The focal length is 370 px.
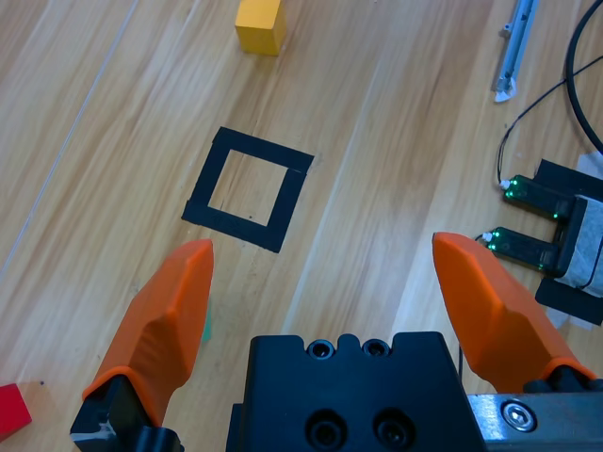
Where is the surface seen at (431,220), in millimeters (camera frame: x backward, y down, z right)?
(-342, -7, 120)

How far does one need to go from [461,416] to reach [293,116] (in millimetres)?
345

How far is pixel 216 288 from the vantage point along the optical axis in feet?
1.137

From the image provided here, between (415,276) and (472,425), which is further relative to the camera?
(415,276)

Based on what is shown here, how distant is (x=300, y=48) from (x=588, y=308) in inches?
14.39

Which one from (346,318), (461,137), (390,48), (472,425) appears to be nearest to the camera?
(472,425)

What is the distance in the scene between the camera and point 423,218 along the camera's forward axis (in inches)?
13.50

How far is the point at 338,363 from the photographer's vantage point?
7.5 cm

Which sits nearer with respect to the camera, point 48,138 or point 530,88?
point 530,88

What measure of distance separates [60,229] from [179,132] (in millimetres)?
155

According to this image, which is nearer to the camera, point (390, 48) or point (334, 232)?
point (334, 232)

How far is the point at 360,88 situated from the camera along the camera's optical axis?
1.227ft

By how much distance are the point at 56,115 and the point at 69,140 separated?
0.036m

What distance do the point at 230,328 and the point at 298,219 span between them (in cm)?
11.8

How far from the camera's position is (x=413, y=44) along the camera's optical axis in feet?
1.243

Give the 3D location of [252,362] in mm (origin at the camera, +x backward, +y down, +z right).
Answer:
(-76, 28, -10)

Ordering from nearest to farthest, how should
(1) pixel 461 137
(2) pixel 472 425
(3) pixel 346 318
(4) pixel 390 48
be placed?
(2) pixel 472 425
(3) pixel 346 318
(1) pixel 461 137
(4) pixel 390 48

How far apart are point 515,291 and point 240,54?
37.8cm

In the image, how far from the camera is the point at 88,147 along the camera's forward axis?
15.21 inches

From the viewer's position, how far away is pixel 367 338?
0.326 m

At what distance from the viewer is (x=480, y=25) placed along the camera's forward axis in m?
0.377

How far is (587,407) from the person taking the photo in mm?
69

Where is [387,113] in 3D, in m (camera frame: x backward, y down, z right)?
(-0.366, -0.114, 0.086)
